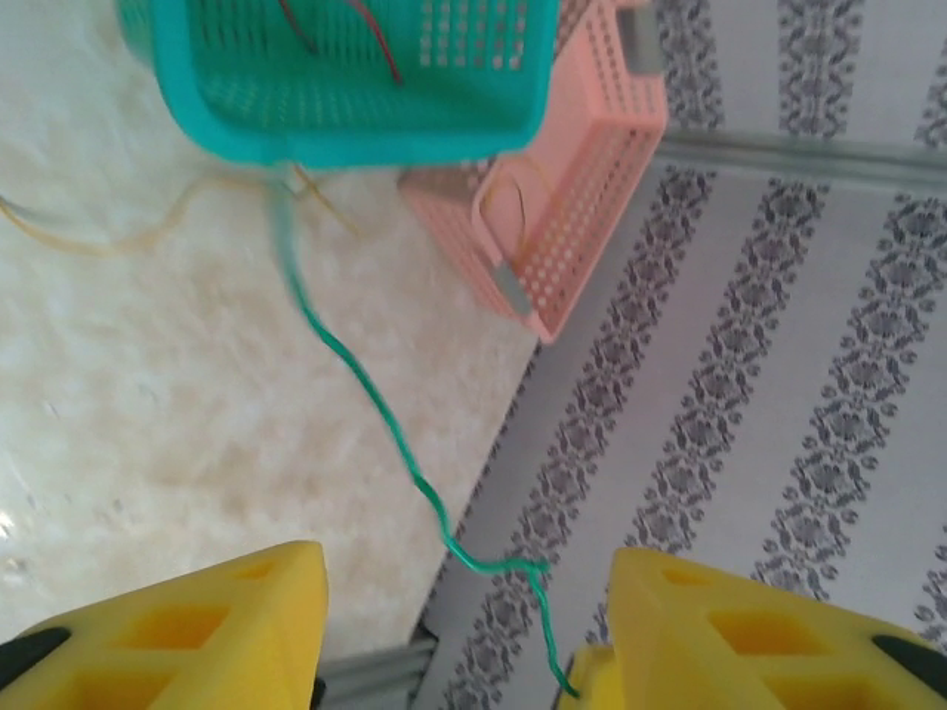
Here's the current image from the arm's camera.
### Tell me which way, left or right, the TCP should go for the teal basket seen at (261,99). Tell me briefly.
The teal basket is positioned to the gripper's left.

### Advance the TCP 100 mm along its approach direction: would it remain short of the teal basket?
yes

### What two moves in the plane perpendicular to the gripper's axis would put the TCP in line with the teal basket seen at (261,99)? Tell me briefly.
Shift 100 mm left and 62 mm up.

